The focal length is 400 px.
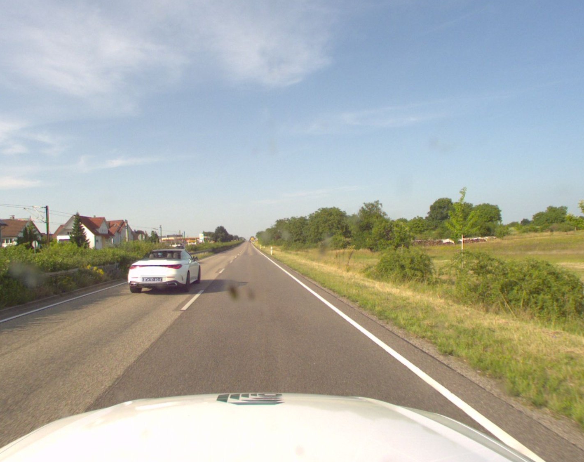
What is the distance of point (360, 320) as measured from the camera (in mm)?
7946

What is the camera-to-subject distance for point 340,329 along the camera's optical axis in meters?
7.02

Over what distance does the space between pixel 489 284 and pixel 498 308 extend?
70cm

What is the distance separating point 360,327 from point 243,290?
6202 millimetres

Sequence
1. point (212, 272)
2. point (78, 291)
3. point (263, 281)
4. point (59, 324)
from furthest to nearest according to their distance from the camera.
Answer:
point (212, 272), point (263, 281), point (78, 291), point (59, 324)

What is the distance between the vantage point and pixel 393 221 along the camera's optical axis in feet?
170

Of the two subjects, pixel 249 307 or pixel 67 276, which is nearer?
pixel 249 307

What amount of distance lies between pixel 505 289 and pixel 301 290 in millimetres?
5758

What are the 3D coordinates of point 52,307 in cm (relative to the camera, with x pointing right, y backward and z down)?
(-599, -927, 187)

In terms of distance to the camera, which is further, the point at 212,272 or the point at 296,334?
the point at 212,272

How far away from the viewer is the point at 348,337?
6509 millimetres

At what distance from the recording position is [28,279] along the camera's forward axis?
9.85 m

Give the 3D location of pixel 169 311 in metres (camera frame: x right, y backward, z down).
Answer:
(-2.82, -8.76, 1.80)

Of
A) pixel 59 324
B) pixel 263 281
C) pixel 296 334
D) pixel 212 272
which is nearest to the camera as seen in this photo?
pixel 296 334

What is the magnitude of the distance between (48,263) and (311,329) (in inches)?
356

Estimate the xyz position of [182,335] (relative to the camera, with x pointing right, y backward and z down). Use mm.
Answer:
(-1843, -6402, 1716)

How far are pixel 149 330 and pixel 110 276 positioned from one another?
1026 centimetres

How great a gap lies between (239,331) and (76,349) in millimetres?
2603

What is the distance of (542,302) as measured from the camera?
37.1 feet

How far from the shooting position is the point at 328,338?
643cm

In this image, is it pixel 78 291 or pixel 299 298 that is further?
pixel 78 291

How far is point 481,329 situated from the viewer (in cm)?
746

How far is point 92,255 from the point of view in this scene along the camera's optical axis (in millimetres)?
16219
